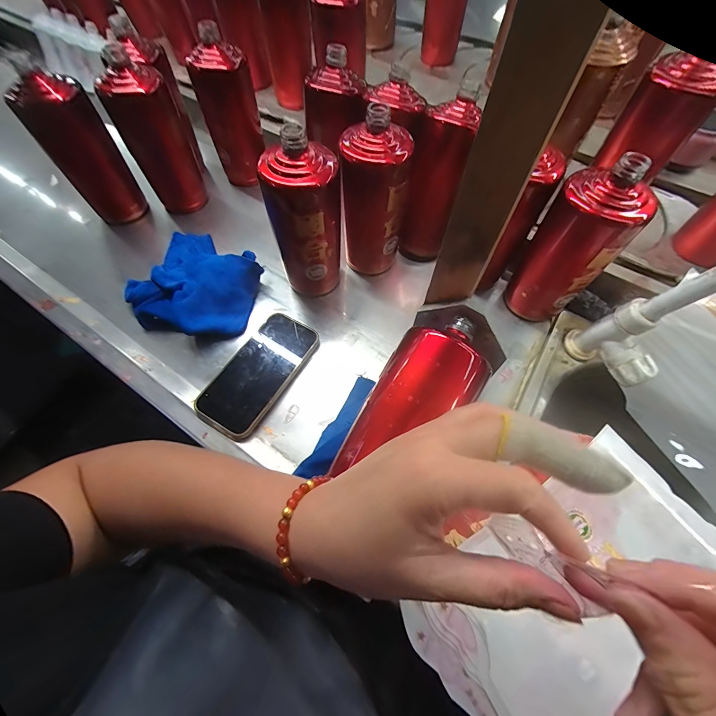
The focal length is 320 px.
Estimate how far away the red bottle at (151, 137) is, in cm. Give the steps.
Edge pixels: (105, 45), (200, 209)
Real span parallel to the image plane ≈ 27.6 cm
Span in the image = √((200 - 105)² + (209 - 45)²) = 190 px
Distance = focal length × real span / span in the image = 320 × 27.6 / 190 = 46.5 cm
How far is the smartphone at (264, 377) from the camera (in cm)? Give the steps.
Edge pixels: (298, 321), (215, 429)
Real span parallel to the image plane ≈ 16.6 cm
Span in the image = √((298 - 215)² + (429 - 321)²) = 136 px
Distance = focal length × real span / span in the image = 320 × 16.6 / 136 = 39.1 cm
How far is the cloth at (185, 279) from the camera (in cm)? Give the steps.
Edge pixels: (124, 290), (259, 290)
Real span parallel to the image plane ≈ 18.7 cm
Span in the image = 259 - 124 = 135 px
Distance = focal length × real span / span in the image = 320 × 18.7 / 135 = 44.3 cm
